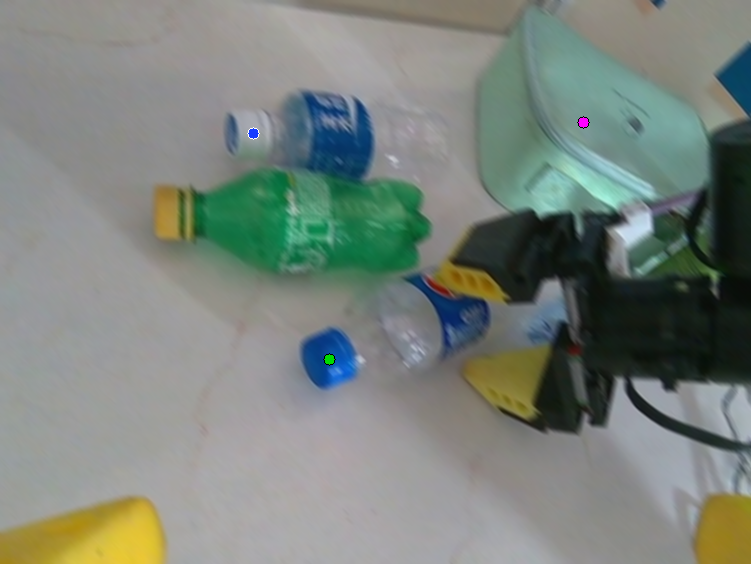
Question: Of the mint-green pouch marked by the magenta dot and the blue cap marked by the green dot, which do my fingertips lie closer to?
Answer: the blue cap

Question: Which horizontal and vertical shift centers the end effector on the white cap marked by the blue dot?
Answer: left: 0.107 m, up: 0.036 m

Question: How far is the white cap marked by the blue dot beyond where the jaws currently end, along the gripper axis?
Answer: 0.281 m

